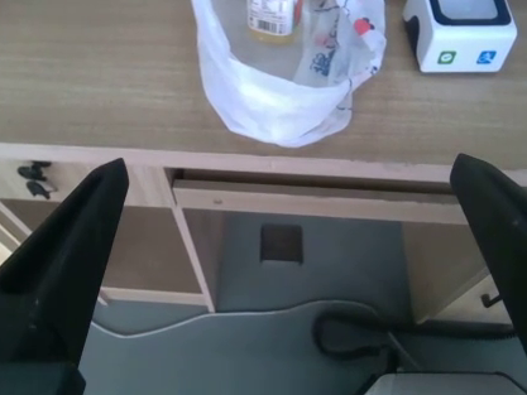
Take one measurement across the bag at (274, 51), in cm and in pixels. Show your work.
Physical span ~ 18.3 cm
Endpoints: (199, 51), (383, 51)
Apparent span = 383 - 199 = 184 px
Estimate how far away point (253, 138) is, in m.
0.395
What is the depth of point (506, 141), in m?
0.423
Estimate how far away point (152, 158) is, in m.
0.432
